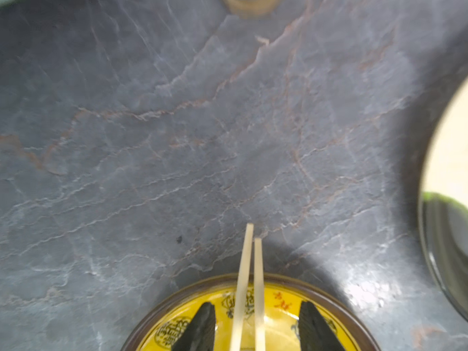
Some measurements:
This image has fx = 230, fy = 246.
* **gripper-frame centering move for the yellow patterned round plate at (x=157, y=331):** left 5.2 cm, down 3.2 cm
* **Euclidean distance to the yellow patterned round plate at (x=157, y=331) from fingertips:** 6.2 cm
